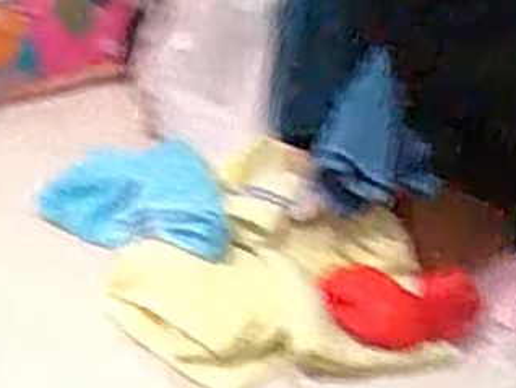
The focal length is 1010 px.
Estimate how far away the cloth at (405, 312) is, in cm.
100.5
